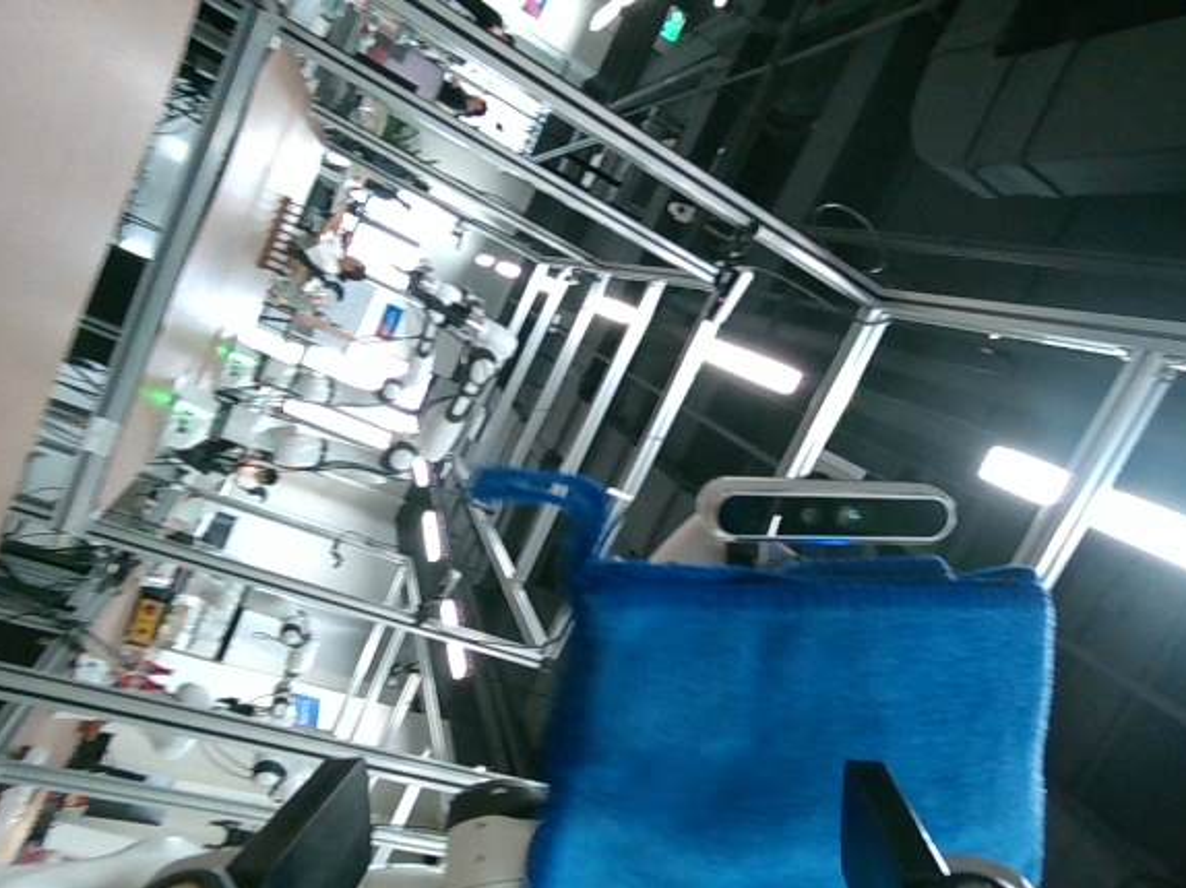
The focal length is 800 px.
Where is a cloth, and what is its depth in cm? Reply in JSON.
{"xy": [722, 690], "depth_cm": 21.4}
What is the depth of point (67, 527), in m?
1.715
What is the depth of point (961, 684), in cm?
23.1
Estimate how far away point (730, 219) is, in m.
1.295
